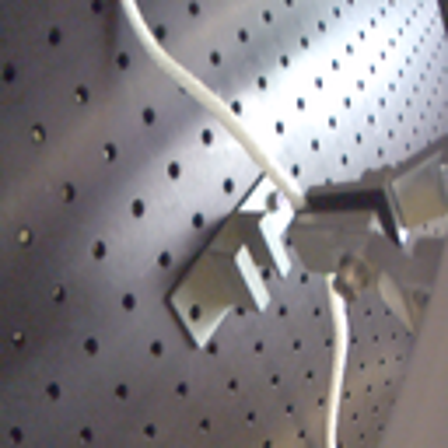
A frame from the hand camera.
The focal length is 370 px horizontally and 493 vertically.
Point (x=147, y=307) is 0 cm above the table.
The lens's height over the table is 17 cm.
